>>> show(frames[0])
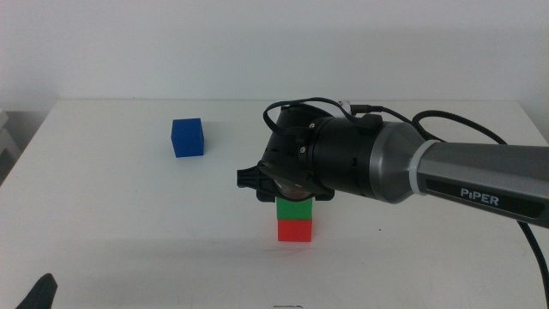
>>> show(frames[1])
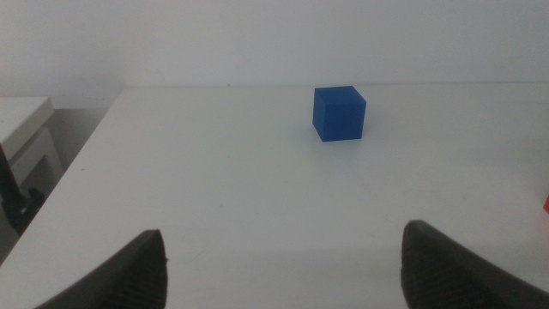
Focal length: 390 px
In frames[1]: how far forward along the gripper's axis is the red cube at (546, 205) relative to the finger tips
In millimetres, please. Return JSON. {"value_mm": 229}
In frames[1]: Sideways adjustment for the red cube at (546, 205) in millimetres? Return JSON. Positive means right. {"right_mm": 256}
